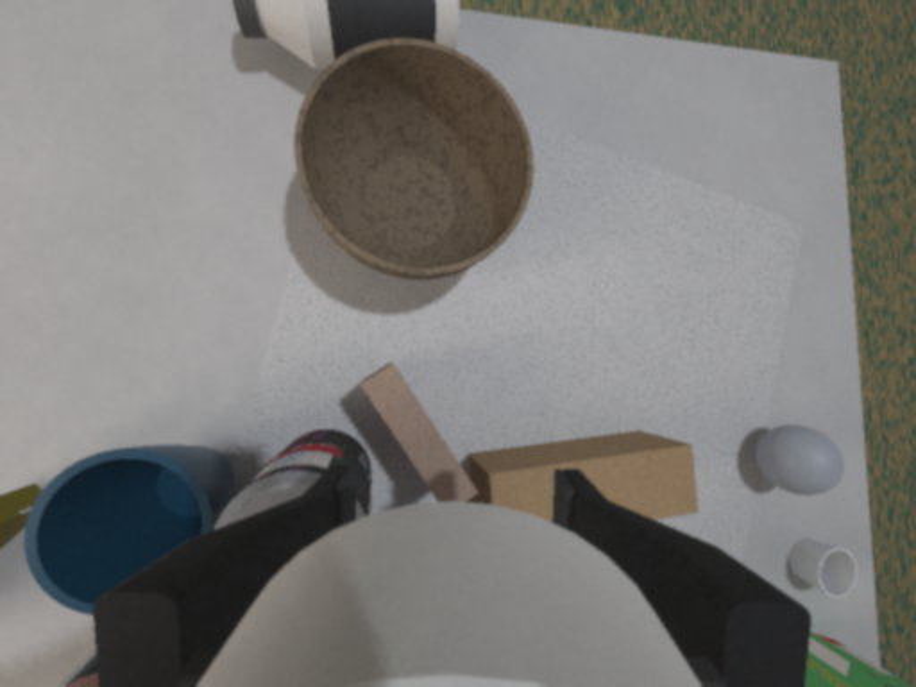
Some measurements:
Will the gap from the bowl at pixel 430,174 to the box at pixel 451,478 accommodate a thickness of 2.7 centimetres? Yes.
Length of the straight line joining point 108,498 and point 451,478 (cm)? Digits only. 19.4
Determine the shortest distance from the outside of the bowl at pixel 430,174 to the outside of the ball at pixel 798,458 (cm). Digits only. 28.4
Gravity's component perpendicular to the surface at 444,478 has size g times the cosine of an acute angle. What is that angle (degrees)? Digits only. 0
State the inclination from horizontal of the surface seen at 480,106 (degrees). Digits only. 81
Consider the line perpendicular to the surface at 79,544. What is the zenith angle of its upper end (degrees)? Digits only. 81
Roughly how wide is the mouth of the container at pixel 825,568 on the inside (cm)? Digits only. 3.8
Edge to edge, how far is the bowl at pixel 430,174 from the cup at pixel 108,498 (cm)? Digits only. 13.9
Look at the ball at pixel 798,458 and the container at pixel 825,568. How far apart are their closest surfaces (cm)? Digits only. 5.9
